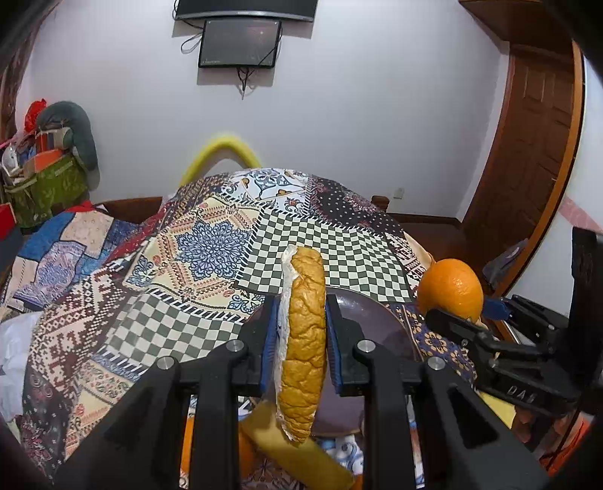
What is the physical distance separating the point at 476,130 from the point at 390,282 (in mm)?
1952

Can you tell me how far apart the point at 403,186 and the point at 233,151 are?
1.23 m

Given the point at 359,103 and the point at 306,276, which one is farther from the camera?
the point at 359,103

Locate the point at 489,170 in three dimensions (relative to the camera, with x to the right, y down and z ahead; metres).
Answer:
(1.650, -0.636, 1.469)

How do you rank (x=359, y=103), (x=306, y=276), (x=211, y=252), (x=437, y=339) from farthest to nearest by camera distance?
(x=359, y=103) > (x=211, y=252) > (x=437, y=339) > (x=306, y=276)

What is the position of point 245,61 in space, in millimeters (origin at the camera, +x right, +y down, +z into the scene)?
(-276, -891, 856)

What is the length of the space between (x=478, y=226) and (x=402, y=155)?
3.436 ft

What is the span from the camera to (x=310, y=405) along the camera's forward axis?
0.08 metres

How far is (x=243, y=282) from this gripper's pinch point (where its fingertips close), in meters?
0.21

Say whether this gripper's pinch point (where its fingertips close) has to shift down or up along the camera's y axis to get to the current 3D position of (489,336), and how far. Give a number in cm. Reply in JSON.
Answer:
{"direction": "down", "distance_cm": 2.2}

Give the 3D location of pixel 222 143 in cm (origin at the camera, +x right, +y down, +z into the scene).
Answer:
(-44.2, -55.2, 114.6)

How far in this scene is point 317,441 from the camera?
152 mm

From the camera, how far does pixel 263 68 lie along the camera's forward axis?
2.985 feet

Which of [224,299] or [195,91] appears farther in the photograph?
[195,91]

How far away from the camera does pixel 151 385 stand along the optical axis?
0.165 feet

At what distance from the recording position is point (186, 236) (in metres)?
0.36

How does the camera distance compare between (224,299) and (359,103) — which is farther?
(359,103)

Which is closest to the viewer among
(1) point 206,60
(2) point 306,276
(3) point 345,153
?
(2) point 306,276

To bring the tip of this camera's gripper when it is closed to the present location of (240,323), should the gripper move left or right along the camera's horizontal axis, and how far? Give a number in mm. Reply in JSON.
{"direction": "left", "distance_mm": 74}

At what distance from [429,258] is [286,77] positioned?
44.00 inches

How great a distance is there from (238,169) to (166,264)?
107.2 centimetres

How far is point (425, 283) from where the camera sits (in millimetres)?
155

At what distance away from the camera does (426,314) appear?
6.05 inches

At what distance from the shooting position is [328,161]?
1.37 metres

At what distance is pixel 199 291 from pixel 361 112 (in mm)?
1346

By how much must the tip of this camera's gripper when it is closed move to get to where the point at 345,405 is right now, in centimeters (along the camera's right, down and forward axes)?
(4.0, 11.8, 4.6)

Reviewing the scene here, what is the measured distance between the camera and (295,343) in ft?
0.29
